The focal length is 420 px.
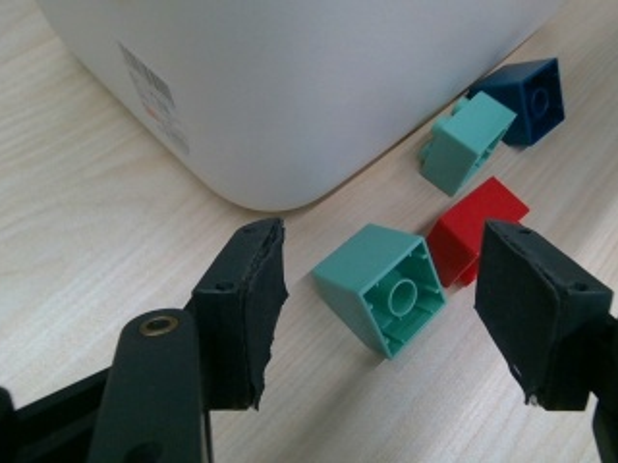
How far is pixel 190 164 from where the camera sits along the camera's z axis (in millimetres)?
163

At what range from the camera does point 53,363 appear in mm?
146

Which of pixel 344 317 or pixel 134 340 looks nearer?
pixel 134 340

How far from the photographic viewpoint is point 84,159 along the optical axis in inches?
7.31

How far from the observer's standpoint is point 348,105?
126 millimetres

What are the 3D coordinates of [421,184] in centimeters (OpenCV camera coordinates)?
(5.2, -2.2, 18.7)

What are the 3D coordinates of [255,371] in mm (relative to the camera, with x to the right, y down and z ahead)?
(-10, 27, 82)

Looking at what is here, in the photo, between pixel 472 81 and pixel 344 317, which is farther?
pixel 472 81

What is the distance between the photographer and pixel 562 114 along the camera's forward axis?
0.648 ft

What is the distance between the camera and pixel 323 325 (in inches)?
6.10

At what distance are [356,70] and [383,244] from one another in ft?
0.193

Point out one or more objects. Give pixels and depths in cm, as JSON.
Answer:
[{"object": "red brick", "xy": [470, 232], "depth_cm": 14.0}, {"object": "teal brick", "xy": [383, 286], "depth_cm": 14.0}, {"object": "navy brick", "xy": [528, 95], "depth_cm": 18.9}]

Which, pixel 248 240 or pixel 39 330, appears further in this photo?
pixel 39 330

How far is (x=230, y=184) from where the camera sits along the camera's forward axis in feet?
0.493

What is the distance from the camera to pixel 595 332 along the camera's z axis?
0.214 ft

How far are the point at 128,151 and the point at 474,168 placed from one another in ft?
0.496

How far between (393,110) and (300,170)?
0.044m

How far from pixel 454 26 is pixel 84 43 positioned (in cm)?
13.4
